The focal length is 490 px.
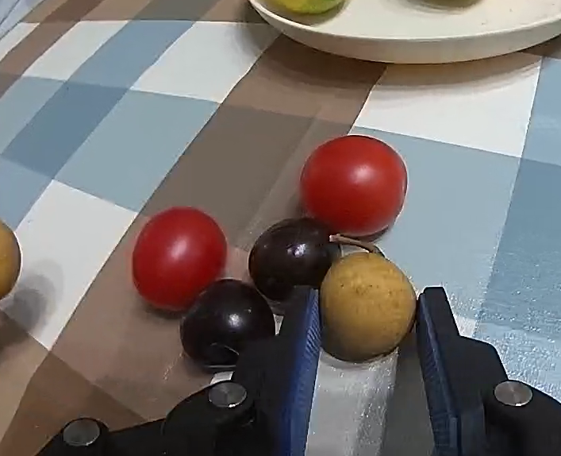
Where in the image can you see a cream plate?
(503, 16)

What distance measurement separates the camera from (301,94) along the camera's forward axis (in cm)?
20.6

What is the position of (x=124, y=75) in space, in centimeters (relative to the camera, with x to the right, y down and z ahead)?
(-9.1, -8.4, 25.9)

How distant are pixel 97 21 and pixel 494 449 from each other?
1.180 ft

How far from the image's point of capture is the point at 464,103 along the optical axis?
0.580ft

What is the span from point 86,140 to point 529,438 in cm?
23.0

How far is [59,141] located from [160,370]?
15.1 centimetres

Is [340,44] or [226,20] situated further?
[226,20]

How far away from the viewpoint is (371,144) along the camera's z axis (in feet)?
0.465

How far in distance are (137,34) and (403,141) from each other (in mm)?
203

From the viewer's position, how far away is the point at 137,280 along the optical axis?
0.478 ft

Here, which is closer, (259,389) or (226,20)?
(259,389)

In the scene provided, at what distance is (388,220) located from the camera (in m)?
0.141

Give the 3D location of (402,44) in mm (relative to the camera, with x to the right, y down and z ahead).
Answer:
(44, -68, 168)

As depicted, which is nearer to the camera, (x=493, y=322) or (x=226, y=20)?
(x=493, y=322)

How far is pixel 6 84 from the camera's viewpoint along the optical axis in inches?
12.27

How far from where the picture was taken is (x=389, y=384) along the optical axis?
0.411 feet

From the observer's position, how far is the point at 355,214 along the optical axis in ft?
0.455
